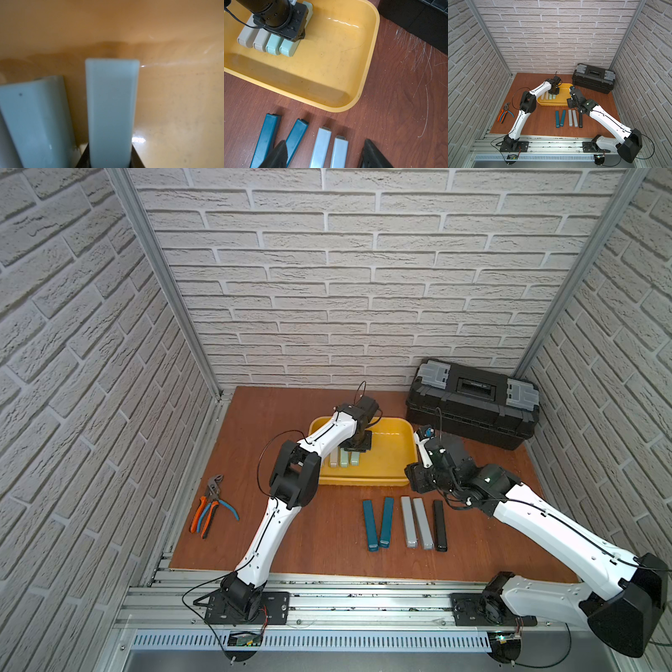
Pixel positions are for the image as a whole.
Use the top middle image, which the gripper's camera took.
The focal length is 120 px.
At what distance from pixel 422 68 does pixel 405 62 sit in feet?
0.14

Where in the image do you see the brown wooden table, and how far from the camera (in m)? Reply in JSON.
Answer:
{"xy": [403, 122], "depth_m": 0.295}

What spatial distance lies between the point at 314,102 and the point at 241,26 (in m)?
0.29

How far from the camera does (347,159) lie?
0.27m

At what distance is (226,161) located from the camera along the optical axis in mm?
251

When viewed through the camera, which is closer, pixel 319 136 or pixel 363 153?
pixel 319 136

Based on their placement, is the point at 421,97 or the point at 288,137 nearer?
the point at 288,137

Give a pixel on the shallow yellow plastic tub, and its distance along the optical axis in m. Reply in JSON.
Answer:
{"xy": [370, 49], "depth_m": 0.248}

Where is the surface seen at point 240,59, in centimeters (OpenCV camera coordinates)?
(-25.0, -6.0, 30.0)

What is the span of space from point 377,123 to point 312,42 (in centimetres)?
24.6

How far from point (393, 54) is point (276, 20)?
0.29m

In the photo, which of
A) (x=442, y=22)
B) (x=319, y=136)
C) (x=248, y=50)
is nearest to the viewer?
(x=319, y=136)

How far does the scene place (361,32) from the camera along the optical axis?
0.32 meters

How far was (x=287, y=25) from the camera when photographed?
0.747 feet

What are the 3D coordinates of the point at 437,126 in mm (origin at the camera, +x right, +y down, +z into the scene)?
(228, 88, 299)

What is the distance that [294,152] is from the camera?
0.793 feet

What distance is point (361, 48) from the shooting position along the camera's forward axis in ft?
1.04

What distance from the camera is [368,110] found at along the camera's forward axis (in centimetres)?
29.6

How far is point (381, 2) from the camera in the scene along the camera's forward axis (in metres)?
0.32
